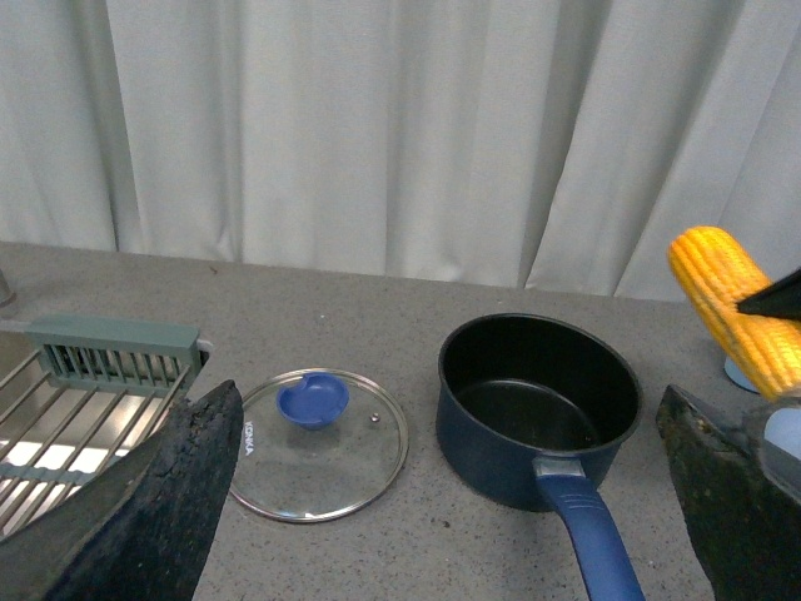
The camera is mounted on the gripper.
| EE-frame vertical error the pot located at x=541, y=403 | 268 mm down |
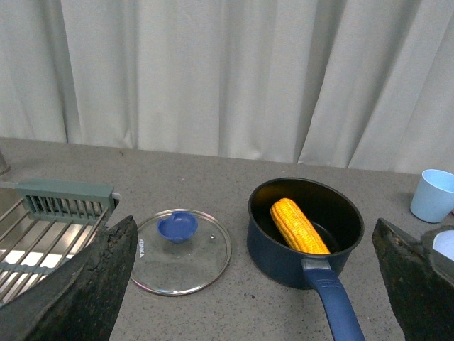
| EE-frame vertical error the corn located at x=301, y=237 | 216 mm down |
